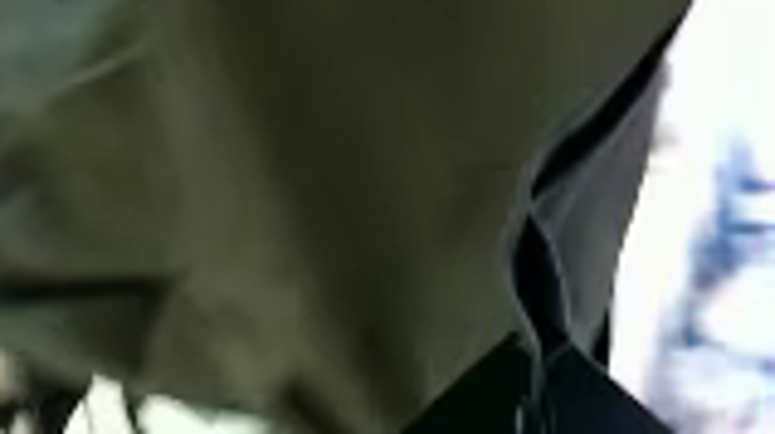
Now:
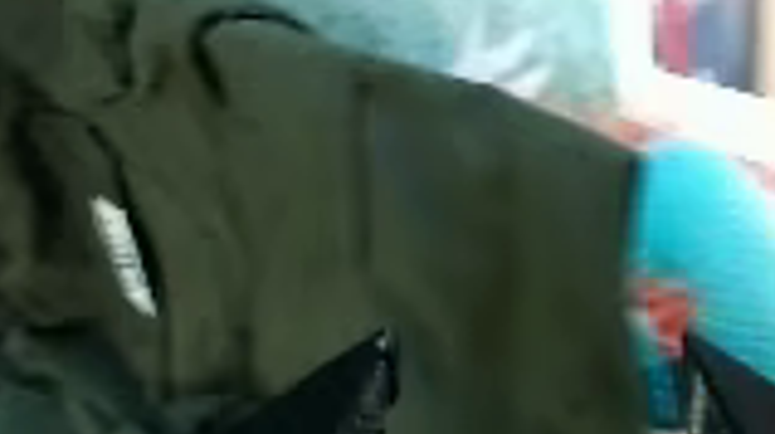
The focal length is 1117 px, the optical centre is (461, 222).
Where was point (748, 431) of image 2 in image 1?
on the gripper
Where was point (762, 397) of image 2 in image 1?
on the gripper
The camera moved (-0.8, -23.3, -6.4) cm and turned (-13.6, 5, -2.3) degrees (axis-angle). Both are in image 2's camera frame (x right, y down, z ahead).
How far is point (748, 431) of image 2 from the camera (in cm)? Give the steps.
Match in image 1: it moves with the camera, so can't triangulate
Estimated depth ≈ 14.2 cm
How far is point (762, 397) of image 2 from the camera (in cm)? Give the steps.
Match in image 1: it moves with the camera, so can't triangulate
Estimated depth ≈ 14.7 cm
